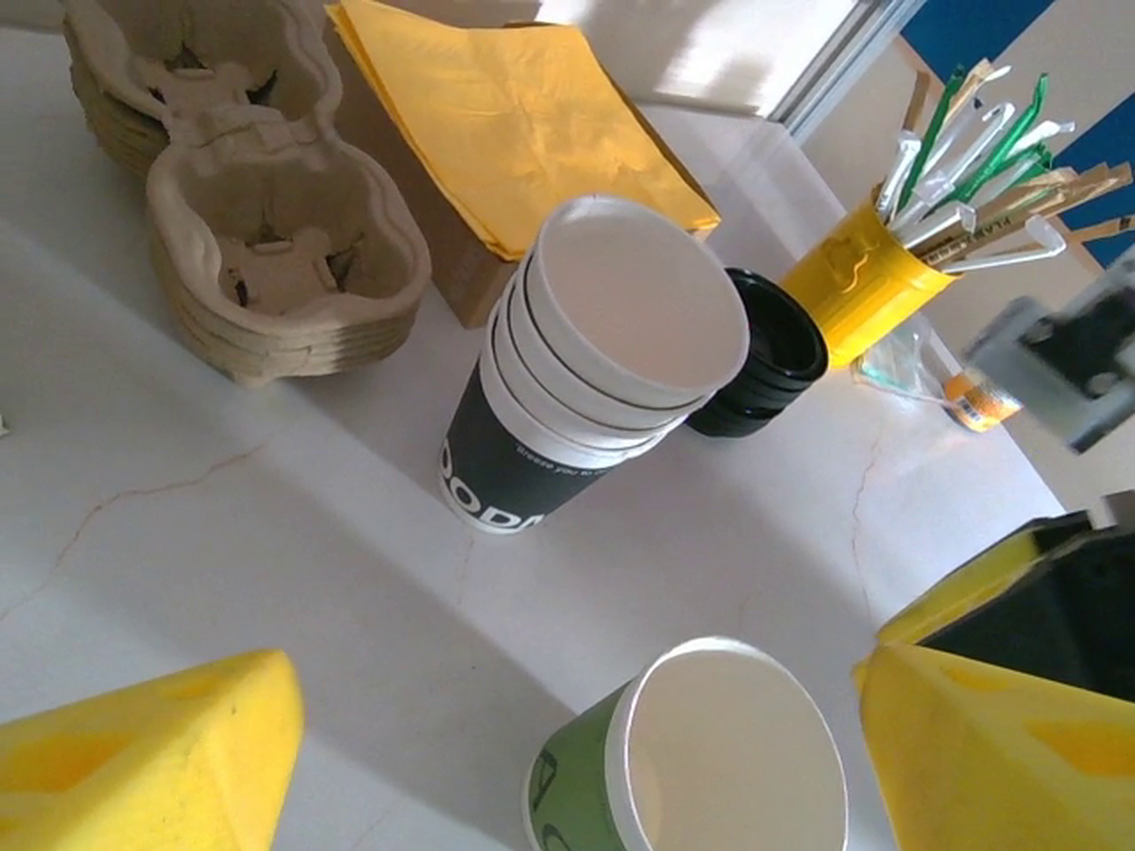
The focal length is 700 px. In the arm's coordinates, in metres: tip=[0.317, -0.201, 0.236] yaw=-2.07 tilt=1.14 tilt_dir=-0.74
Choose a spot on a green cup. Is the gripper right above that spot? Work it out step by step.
Green cup: at (706, 754)
Spot straight below the gripper: (309, 842)
Gap right in the picture ≈ 0.137 m
Gap up in the picture ≈ 0.030 m
Picture right, in the arm's axes = (cos(yaw), sin(yaw)) = (cos(-2.07), sin(-2.07)) = (-0.479, -0.878)
Picture up, in the arm's axes = (-sin(yaw), cos(yaw)) = (0.878, -0.479)
Move = gap right · picture right + gap up · picture up = 0.137 · (-0.479, -0.878) + 0.030 · (0.878, -0.479) = (-0.039, -0.135) m
New position = tip + move = (0.317, -0.201) + (-0.039, -0.135) = (0.278, -0.336) m
Length of the move = √((-0.039)² + (-0.135)²) = 0.141 m
Lined up (within 0.02 m)? 0.141 ≥ 0.02, so no
